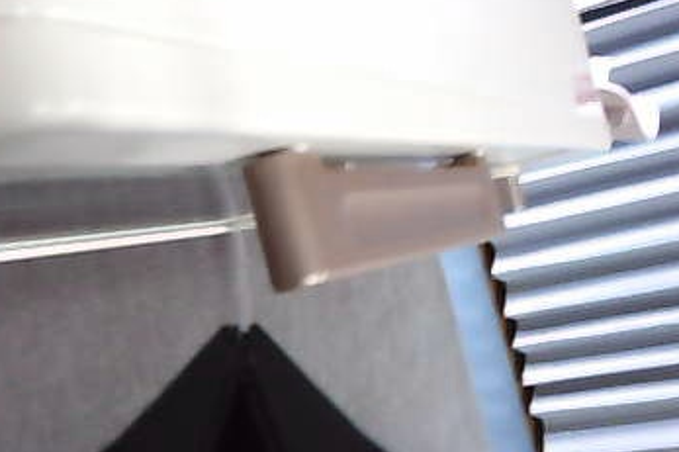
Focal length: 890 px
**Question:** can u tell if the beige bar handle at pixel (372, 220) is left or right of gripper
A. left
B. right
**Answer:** B.

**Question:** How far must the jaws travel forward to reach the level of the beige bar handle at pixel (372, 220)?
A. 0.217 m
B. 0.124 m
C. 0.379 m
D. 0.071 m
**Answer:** D.

